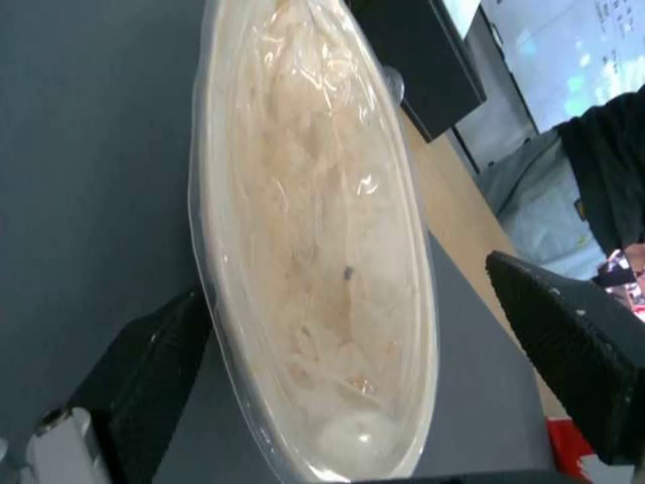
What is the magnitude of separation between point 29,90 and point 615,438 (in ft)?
0.666

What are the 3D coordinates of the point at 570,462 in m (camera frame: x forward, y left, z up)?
(0.510, -0.387, -0.251)

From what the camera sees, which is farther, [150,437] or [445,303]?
[445,303]

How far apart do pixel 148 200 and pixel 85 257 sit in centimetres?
3.4

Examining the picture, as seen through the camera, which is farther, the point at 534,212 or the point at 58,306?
the point at 534,212

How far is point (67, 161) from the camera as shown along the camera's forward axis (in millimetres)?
130

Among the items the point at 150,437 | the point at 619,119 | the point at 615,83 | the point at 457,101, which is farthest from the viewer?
the point at 615,83

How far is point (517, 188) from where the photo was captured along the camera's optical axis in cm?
107.8

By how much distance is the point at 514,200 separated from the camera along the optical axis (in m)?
1.075

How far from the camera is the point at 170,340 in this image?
0.092 m

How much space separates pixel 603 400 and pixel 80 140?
18.6 centimetres

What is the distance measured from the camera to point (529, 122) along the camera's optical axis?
8.687 feet

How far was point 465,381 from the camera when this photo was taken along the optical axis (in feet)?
1.151

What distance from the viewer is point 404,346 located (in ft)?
0.567

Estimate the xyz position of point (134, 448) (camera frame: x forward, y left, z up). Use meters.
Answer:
(0.077, 0.044, -0.035)

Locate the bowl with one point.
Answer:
(316, 269)

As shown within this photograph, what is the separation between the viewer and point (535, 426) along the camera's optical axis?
48.8 centimetres

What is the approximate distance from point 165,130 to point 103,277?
6.8 cm
